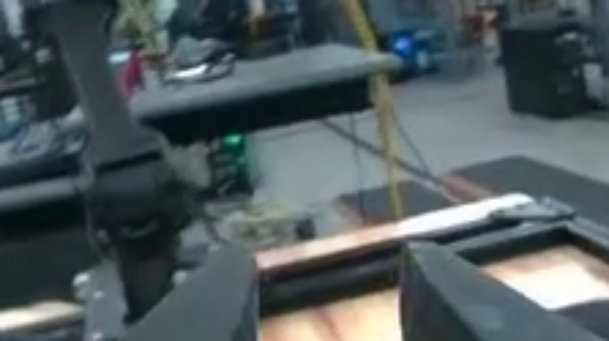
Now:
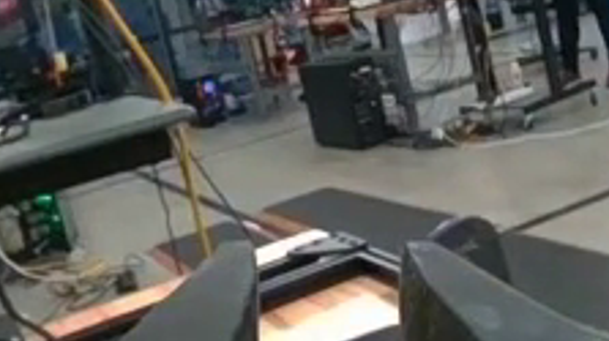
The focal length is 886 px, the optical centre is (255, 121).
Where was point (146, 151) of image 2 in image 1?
[338, 101]
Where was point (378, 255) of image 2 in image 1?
[585, 226]
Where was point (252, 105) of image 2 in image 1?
[445, 65]
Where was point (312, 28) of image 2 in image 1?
out of view
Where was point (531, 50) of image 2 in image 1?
out of view
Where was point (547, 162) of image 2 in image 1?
out of view
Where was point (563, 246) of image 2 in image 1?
out of view
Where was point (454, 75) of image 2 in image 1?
out of view
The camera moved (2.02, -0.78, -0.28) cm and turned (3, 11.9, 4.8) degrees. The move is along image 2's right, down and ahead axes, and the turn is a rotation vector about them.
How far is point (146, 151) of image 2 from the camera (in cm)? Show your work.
Same point in image 1: (338, 101)
Lens distortion: small
Without the rotation = (338, 101) rotated by (-3, -11.9, -4.8) degrees = (153, 148)
Parallax in x = 153 - 146 = 7 px, too small to triangulate
Depth: about 120.6 cm
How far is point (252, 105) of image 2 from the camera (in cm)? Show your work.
Same point in image 1: (445, 65)
Lens distortion: small
Without the rotation = (445, 65) rotated by (-3, -11.9, -4.8) degrees = (255, 105)
Parallax in x = 255 - 252 = 3 px, too small to triangulate
Depth: about 572.3 cm
